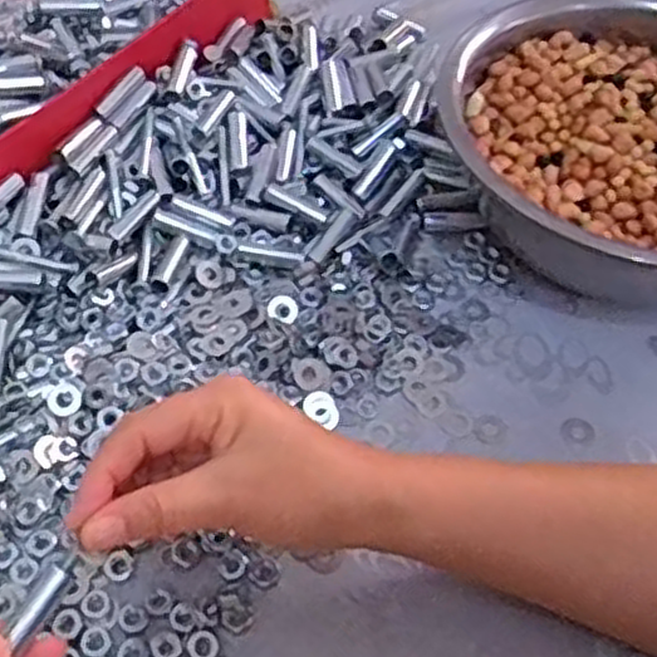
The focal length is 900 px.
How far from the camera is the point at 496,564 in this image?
1.230 ft

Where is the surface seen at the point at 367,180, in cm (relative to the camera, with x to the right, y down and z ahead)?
(2.4, -9.2, 54.9)

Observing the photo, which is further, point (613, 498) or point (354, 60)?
point (354, 60)

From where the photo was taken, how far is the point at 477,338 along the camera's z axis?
506mm

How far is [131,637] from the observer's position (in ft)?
1.306

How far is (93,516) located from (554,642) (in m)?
0.209

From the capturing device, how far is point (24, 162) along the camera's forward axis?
494 mm

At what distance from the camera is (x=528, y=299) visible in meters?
0.523

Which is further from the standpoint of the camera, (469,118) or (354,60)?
(354,60)

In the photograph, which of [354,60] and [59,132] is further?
[354,60]

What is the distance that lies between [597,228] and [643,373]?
82 millimetres

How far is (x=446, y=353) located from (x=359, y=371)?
0.051 meters

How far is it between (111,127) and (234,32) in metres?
0.121

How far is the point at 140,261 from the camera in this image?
1.659 ft

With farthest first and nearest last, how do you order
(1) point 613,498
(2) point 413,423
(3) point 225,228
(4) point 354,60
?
1. (4) point 354,60
2. (3) point 225,228
3. (2) point 413,423
4. (1) point 613,498

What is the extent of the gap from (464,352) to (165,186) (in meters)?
0.196

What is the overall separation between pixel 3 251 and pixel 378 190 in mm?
224

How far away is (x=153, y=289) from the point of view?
49.1 centimetres

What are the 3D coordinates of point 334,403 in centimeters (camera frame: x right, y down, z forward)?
(0.3, 3.8, 47.1)

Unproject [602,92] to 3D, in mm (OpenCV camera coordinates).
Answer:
(160, -140, 528)

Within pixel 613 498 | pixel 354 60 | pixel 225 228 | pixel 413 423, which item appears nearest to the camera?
pixel 613 498

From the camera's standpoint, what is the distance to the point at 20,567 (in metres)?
0.413

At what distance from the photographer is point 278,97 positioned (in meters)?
0.570
